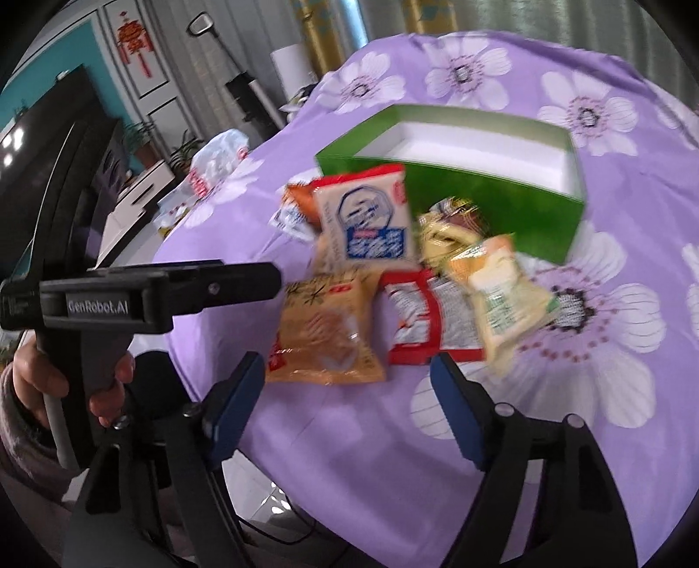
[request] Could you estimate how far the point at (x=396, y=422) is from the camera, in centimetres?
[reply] 15.0 centimetres
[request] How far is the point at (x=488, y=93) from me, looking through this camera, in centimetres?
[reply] 42.2 centimetres
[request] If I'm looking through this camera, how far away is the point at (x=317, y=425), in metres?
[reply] 0.159 metres
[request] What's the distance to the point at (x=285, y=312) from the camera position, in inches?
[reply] 7.5 inches
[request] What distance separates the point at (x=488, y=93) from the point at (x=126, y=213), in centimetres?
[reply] 223.4 centimetres
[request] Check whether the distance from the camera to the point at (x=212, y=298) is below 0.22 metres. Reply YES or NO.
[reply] YES
